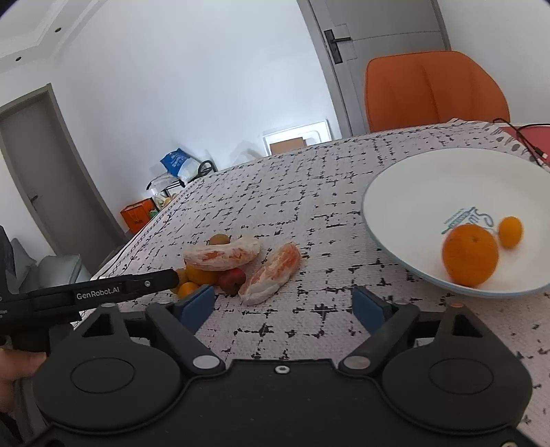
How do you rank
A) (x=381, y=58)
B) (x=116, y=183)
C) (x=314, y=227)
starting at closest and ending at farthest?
(x=314, y=227) < (x=381, y=58) < (x=116, y=183)

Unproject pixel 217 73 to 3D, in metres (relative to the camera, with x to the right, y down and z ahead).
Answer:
(-0.452, -1.074, 1.520)

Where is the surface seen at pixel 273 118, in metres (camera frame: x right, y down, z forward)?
(-0.063, -0.747, 1.659)

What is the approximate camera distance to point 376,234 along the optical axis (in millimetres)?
173

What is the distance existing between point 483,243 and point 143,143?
2.387 meters

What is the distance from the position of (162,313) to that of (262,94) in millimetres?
1758

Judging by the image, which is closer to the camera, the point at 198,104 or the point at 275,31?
the point at 275,31

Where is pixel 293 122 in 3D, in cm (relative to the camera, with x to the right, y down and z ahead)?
(7.6, -70.9, 165.0)

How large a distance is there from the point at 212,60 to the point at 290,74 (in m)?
0.568

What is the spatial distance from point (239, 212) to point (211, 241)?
0.284 ft

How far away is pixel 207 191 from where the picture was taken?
493mm

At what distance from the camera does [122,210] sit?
7.511ft

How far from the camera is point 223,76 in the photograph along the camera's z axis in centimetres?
153.2

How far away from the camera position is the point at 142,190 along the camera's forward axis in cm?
224.0

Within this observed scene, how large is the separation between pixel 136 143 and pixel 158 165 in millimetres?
309

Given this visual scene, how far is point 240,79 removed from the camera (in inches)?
60.33

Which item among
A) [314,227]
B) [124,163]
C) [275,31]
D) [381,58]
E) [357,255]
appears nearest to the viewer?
[357,255]

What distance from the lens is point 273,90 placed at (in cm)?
154.0

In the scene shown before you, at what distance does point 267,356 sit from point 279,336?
0.059 ft

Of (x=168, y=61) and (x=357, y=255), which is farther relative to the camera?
(x=168, y=61)

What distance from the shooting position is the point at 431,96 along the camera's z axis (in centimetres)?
59.5

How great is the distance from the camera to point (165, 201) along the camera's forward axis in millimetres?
2087

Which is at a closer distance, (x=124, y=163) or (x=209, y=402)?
(x=209, y=402)
